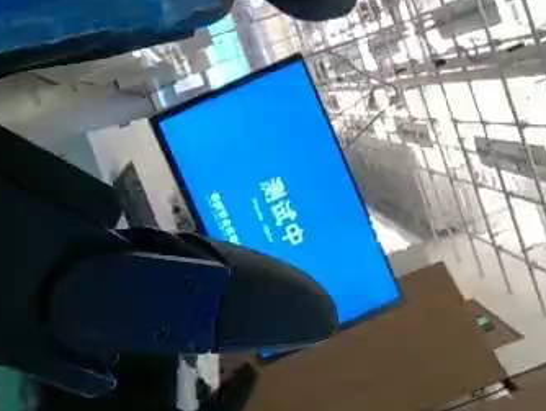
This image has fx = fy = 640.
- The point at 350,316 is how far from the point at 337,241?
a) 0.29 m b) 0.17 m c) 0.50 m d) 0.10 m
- b) 0.17 m
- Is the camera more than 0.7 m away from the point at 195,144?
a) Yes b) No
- a) Yes
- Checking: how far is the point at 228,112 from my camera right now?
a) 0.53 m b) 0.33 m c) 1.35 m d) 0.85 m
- c) 1.35 m
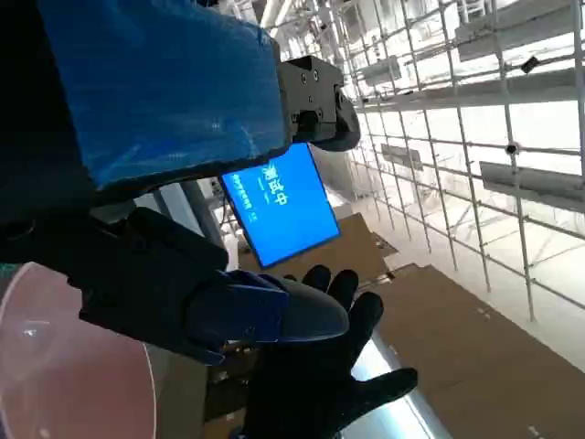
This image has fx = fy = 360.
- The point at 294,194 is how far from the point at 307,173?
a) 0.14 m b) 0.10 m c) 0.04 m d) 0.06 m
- b) 0.10 m
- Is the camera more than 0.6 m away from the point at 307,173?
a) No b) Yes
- b) Yes
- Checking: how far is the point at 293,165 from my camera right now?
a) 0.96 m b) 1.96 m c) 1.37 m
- c) 1.37 m
